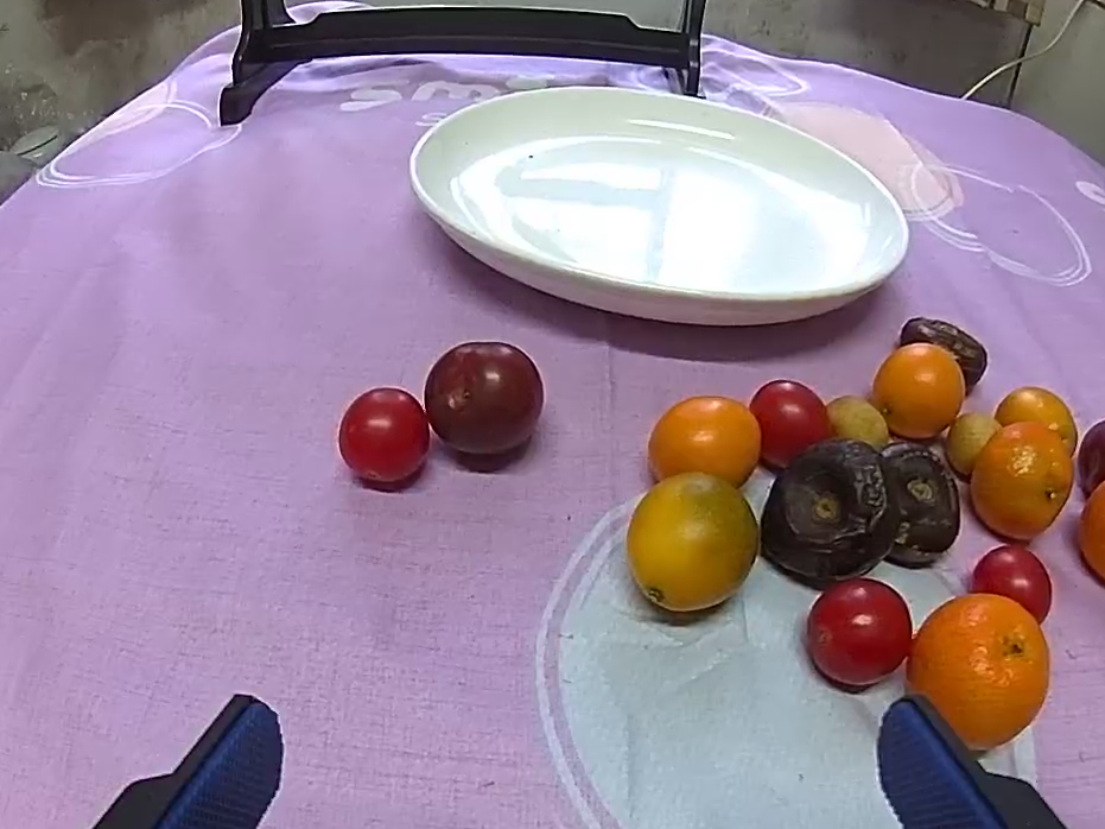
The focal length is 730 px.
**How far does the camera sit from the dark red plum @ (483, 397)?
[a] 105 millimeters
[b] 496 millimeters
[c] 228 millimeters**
c

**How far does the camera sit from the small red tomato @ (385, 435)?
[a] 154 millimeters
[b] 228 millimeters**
b

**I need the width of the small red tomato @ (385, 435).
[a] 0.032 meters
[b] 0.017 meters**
a

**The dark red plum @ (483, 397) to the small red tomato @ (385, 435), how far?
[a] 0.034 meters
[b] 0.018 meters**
a

